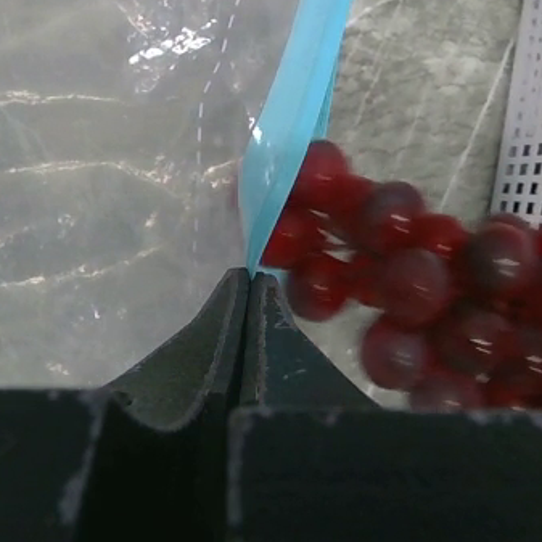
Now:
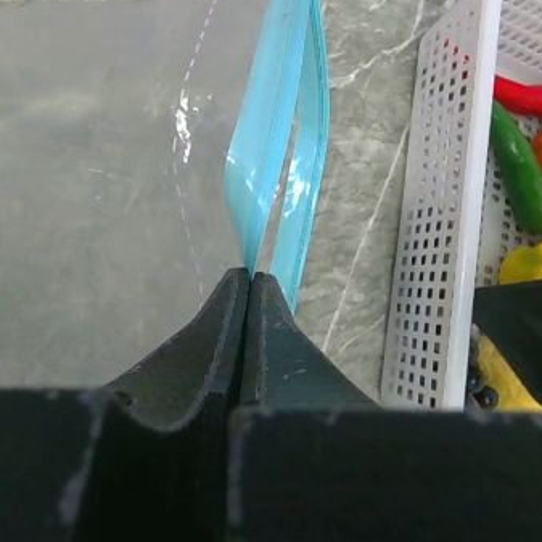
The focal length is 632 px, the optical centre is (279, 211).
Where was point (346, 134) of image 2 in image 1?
[438, 50]
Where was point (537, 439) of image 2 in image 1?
on the gripper
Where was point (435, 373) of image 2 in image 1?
hidden
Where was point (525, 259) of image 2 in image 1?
out of view
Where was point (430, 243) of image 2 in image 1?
[540, 189]
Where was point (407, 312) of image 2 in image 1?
hidden
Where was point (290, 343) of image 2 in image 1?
on the gripper
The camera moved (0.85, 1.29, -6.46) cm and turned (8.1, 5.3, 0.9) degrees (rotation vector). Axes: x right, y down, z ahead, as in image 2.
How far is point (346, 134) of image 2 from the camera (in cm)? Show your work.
Same point in image 1: (438, 50)
Lens distortion: small
Corrected for the turn = (438, 50) rotated by (-8.1, -5.3, -0.9) degrees = (372, 143)
Disparity in x = 372 - 346 = 26 px
Pixels from centre = 372 - 279 = 93 px
Depth = (focal length × move right - pixels from centre × move ahead) / disparity = (632 × 0.85 - 93 × (-6.46)) / 26 = (537.2 - (-600.78)) / 26 = 1137.98 / 26 = 43.8 cm
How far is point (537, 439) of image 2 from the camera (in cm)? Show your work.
Same point in image 1: it moves with the camera, so can't triangulate
Depth ≈ 3.2 cm
